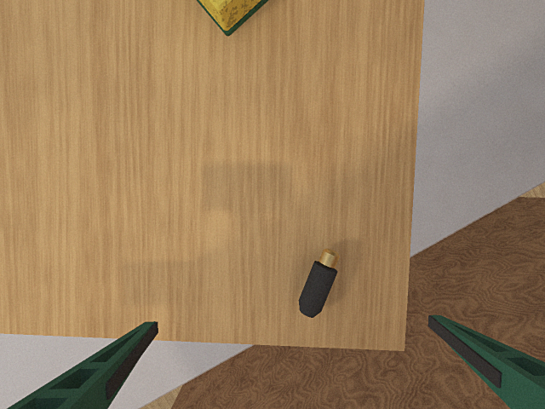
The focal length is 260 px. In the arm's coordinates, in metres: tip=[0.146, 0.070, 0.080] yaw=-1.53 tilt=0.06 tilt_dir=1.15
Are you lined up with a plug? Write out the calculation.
Plug: pixel (318, 284)
Where the gripper would land: (286, 251)
Offset right in the picture: about 0.024 m
Offset up in the picture: about -0.021 m
Picture right, in the arm's axes = (cos(yaw), sin(yaw)) = (cos(-1.53), sin(-1.53)) = (0.041, -0.999)
Picture up, in the arm's axes = (-sin(yaw), cos(yaw)) = (0.999, 0.041)
Move = offset right * picture right + offset up * picture up = 0.024 * (0.041, -0.999) + (-0.021) * (0.999, 0.041) = (-0.020, -0.025) m
New position = tip + move = (0.146, 0.070) + (-0.020, -0.025) = (0.126, 0.045) m
Length of the move = sqrt((-0.020)^2 + (-0.025)^2) = 0.032 m
Lined up (within 0.02 m)? 0.032 >= 0.02, so no
